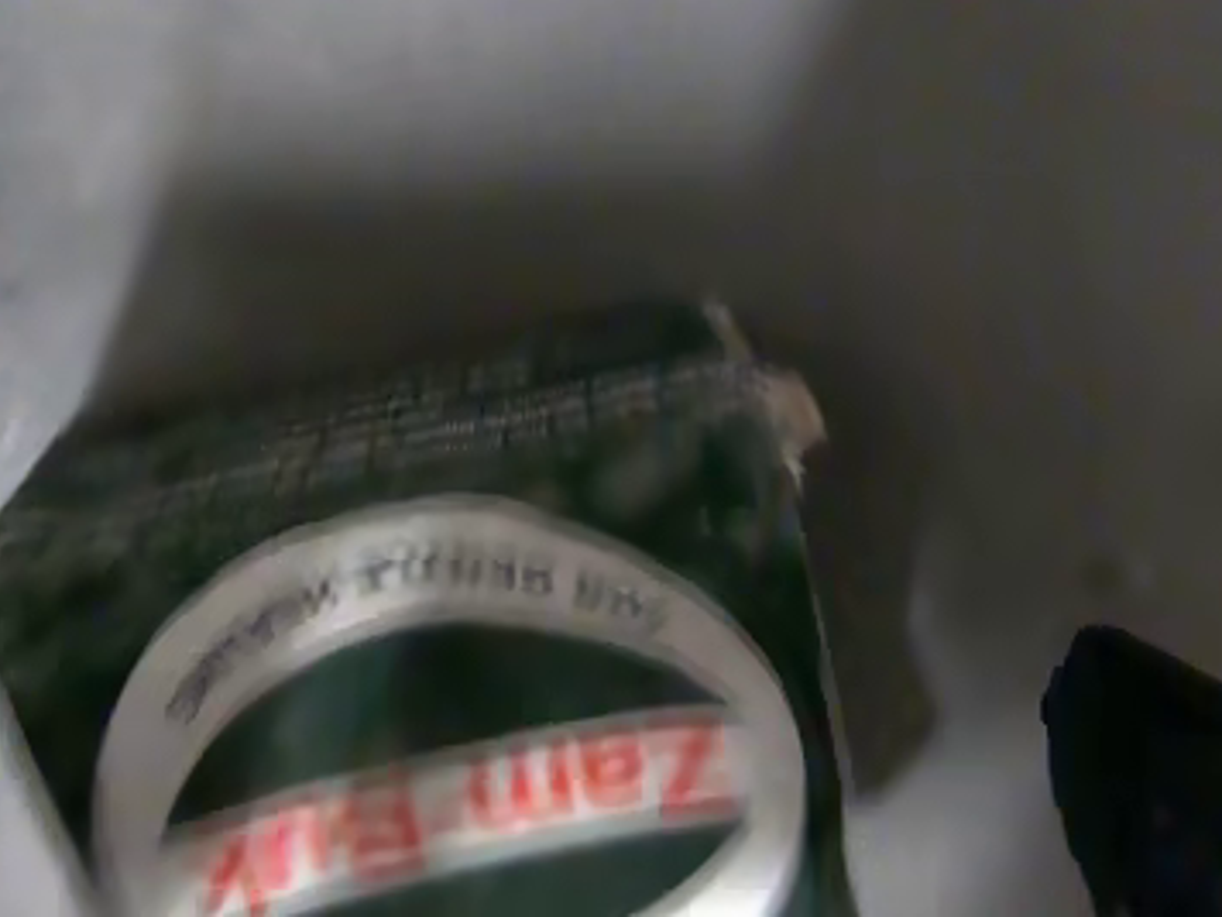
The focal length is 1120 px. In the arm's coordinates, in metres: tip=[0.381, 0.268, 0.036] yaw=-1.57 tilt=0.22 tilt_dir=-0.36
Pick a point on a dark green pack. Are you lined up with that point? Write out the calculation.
Dark green pack: at (427, 537)
Going straight down, the gripper lands at: (495, 695)
Error right in the picture ≈ -0.005 m
Error up in the picture ≈ 0.020 m
Picture right, in the arm's axes = (cos(yaw), sin(yaw)) = (cos(-1.57), sin(-1.57)) = (0.001, -1.000)
Picture up, in the arm's axes = (-sin(yaw), cos(yaw)) = (1.000, 0.001)
Move = error right × picture right + error up × picture up = -0.005 × (0.001, -1.000) + 0.020 × (1.000, 0.001) = (0.020, 0.005) m
Target = tip + move = (0.381, 0.268) + (0.020, 0.005) = (0.401, 0.273) m
Distance to move = √(0.020² + 0.005²) = 0.021 m
Lined up (within 0.02 m)? 0.021 ≥ 0.02, so no
